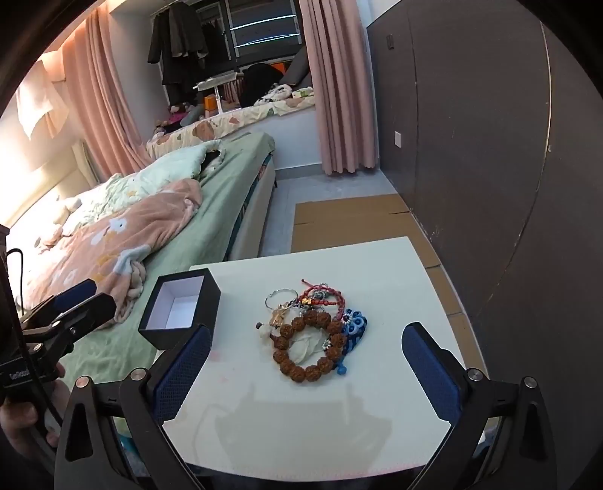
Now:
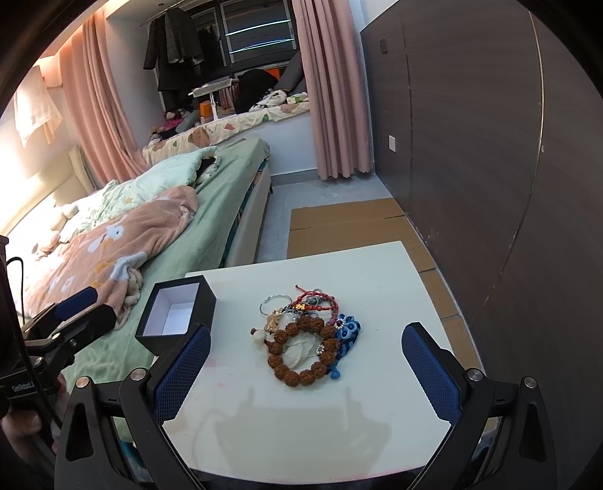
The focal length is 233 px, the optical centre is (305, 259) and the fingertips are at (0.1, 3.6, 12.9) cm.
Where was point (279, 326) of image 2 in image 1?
[285, 320]
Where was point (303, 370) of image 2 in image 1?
[309, 365]
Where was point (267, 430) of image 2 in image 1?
[270, 426]
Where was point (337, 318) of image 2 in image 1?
[344, 313]
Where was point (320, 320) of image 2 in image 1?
[327, 314]
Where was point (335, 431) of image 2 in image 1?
[338, 427]
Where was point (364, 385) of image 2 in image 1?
[369, 381]
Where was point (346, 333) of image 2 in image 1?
[353, 328]
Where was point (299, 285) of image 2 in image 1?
[305, 279]
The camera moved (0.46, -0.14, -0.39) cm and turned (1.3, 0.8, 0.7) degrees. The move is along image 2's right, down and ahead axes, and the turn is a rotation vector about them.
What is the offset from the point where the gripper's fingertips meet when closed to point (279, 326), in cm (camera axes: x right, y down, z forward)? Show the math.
Match in image 1: (285, 320)
Lens distortion: small
Without the rotation = (285, 320) rotated by (-1.3, -0.8, -0.7) degrees = (282, 326)
Shift in x = 282 − 279 = 3 px, too small to triangulate
Depth ≈ 31.9 cm
Right of the camera ≈ -3.6 cm
Down from the camera ≈ 9.4 cm
Offset = (right, down, depth) − fingertips = (-3.6, 9.4, 31.9) − (0.1, 3.6, 12.9) = (-3.7, 5.8, 19.0) cm
Would the fingertips close on that exact spot? no
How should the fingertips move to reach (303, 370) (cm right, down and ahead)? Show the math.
Match in image 1: (309, 365)
Lens distortion: small
Without the rotation = (309, 365) rotated by (-1.3, -0.8, -0.7) degrees = (307, 371)
Shift in x = 307 − 303 = 4 px, too small to triangulate
Depth ≈ 25.3 cm
Right of the camera ≈ -0.1 cm
Down from the camera ≈ 13.1 cm
Offset = (right, down, depth) − fingertips = (-0.1, 13.1, 25.3) − (0.1, 3.6, 12.9) = (-0.2, 9.5, 12.4) cm
Would the fingertips close on that exact spot? no
